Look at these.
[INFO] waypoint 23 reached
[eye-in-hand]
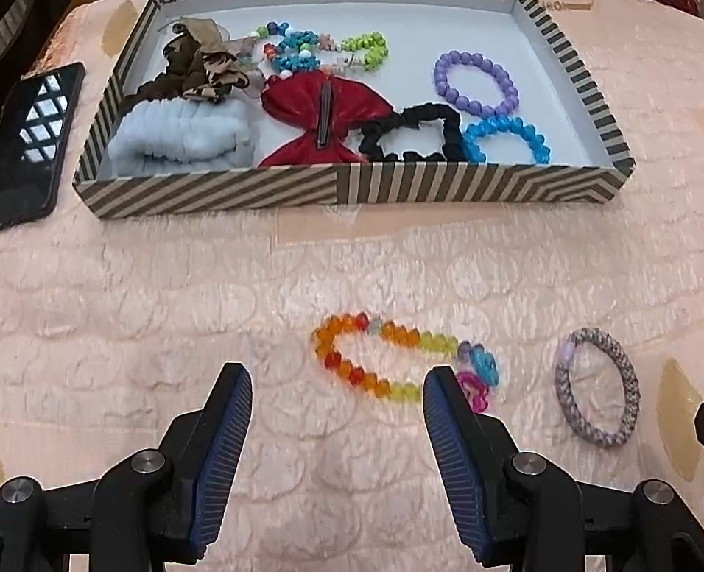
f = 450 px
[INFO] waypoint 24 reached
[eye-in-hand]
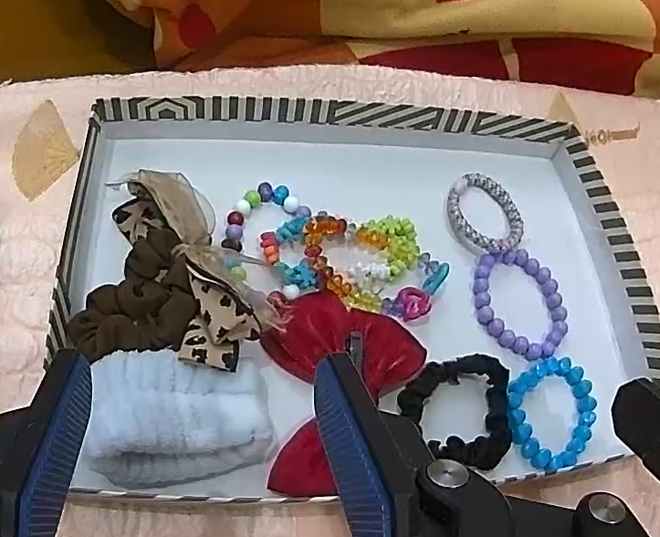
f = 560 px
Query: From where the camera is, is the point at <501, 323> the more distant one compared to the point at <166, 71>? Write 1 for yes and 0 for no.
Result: 0
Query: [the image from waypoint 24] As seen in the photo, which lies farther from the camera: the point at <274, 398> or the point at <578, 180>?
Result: That's the point at <578, 180>.
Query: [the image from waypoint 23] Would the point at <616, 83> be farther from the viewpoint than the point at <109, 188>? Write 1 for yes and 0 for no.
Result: 1
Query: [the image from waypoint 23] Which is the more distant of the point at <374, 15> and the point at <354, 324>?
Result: The point at <374, 15> is the farther one.
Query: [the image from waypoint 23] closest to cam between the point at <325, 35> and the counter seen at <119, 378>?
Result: That would be the counter seen at <119, 378>.
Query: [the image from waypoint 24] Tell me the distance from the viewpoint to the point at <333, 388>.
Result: 11.3 cm from the camera.
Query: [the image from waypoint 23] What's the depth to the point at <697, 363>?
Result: That's 21.4 cm.
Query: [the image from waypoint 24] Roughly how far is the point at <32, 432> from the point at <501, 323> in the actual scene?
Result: Approximately 26.3 cm.
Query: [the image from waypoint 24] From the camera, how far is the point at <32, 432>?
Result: Maybe 8.2 cm.
